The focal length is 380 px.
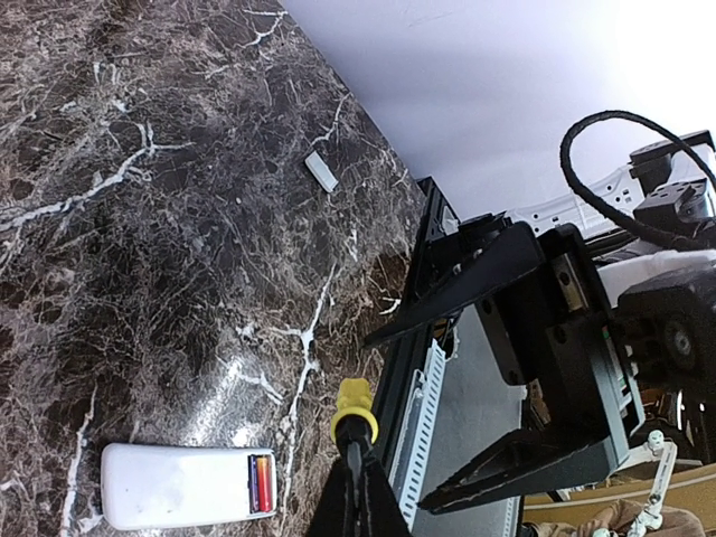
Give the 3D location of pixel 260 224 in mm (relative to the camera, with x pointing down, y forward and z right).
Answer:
(-42, 349, -82)

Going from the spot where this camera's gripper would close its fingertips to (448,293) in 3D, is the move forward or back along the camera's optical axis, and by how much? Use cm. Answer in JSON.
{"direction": "forward", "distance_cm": 4.9}

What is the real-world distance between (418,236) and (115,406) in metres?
0.50

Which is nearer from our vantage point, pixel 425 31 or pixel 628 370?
pixel 628 370

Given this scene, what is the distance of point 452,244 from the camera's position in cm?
55.1

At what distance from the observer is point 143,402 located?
217 mm

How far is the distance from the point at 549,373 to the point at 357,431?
9.7 centimetres

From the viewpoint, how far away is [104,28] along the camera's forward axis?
25.4cm

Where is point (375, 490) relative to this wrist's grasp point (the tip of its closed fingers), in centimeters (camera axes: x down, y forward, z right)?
(-0.6, -1.9, 0.3)

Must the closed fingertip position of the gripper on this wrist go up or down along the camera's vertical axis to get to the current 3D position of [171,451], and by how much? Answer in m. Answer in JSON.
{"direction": "down", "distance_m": 0.060}

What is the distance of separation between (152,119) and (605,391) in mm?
359

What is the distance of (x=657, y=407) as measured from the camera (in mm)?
2051

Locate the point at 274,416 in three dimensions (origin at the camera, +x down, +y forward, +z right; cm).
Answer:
(12.0, 29.6, -6.1)

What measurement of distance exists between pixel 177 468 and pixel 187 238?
0.559 ft

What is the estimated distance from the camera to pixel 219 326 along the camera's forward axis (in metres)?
0.28

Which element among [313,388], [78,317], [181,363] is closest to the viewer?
[78,317]

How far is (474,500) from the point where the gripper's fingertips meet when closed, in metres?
0.07

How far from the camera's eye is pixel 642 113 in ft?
1.69

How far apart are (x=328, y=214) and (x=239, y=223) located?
131 mm

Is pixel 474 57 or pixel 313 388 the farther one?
pixel 474 57

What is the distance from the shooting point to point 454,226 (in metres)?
0.73

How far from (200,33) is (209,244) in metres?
0.26

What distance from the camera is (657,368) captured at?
0.10m

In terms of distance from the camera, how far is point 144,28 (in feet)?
0.96

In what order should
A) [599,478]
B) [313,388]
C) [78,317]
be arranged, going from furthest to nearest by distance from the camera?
[313,388] > [78,317] > [599,478]

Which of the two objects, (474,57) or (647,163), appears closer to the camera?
(647,163)

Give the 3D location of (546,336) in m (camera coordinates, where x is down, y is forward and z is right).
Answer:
(0.030, 0.156, 0.089)
